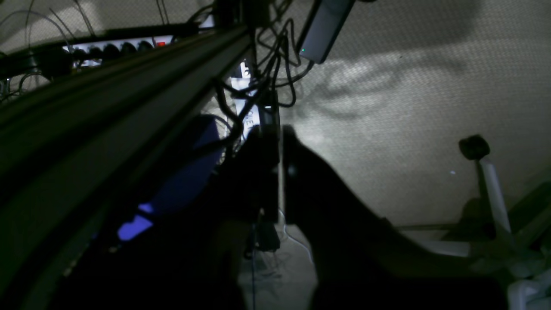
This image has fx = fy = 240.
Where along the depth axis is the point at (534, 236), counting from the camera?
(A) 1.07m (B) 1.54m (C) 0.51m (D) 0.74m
(D)

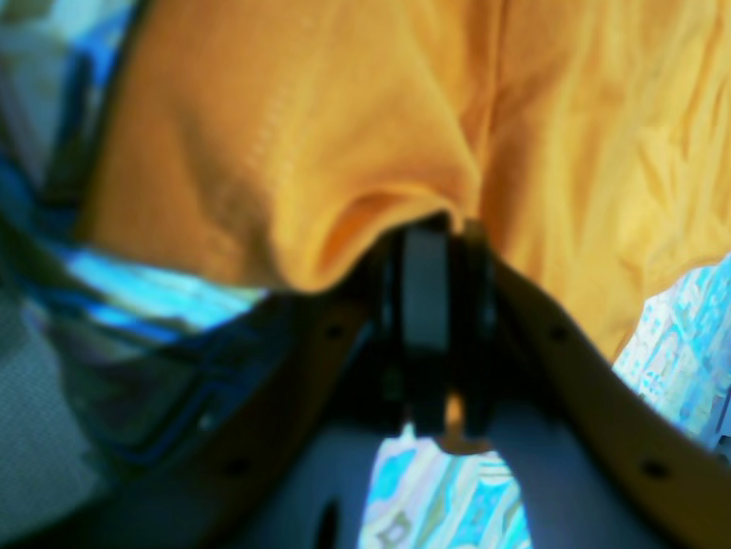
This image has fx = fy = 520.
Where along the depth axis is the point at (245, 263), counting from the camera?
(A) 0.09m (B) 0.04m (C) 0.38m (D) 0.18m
(A)

